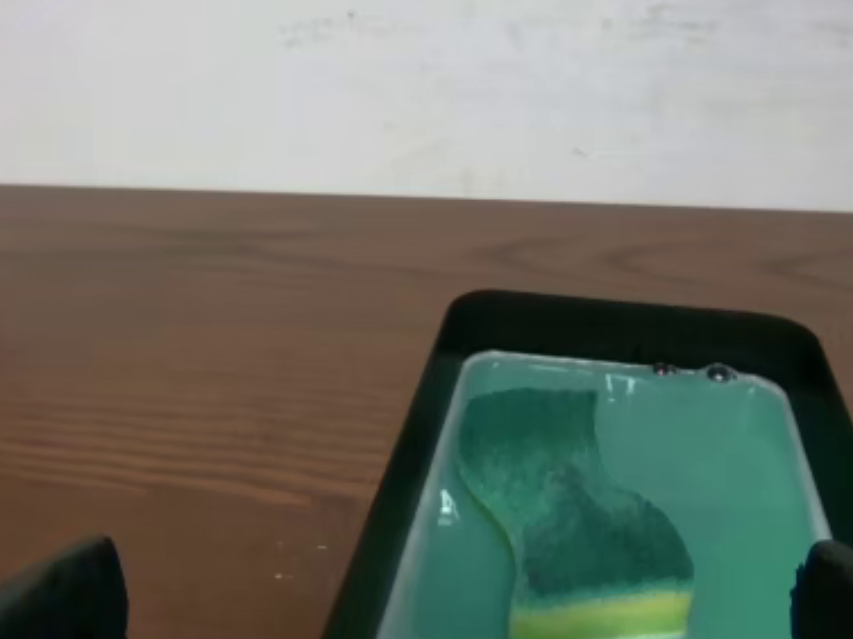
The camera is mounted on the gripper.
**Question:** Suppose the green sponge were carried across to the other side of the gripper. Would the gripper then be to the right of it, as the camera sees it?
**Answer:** yes

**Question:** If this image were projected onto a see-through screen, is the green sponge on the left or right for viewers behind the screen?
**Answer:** left

